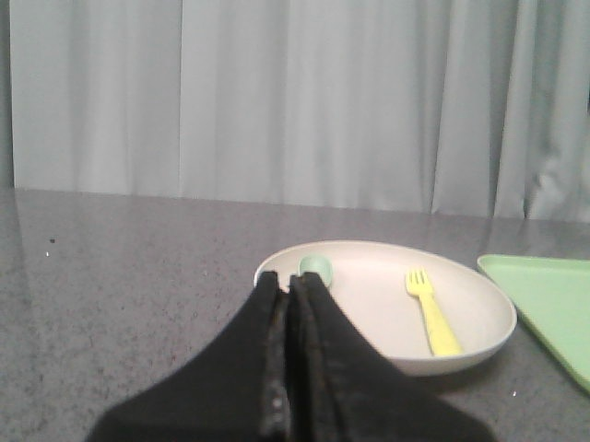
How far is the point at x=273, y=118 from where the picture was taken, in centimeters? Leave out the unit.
76.0
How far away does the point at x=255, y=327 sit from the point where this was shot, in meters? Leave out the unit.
0.088
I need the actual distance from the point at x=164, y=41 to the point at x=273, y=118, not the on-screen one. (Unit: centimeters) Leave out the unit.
21.2
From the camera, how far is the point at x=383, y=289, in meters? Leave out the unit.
0.461
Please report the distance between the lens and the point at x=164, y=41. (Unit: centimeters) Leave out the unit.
73.6
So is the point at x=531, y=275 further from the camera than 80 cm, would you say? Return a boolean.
false
